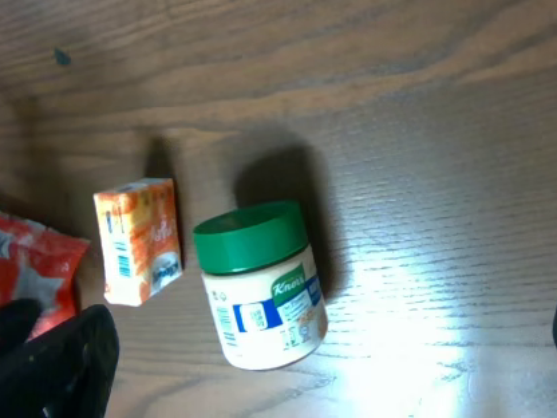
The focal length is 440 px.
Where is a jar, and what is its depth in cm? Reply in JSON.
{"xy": [255, 255], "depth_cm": 23.1}
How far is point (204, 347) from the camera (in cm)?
33.1
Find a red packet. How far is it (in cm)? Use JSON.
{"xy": [20, 256], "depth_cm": 33.8}
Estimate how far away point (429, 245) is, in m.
0.266
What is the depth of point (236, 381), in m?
0.328
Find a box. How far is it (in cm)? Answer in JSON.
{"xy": [135, 208], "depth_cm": 27.5}
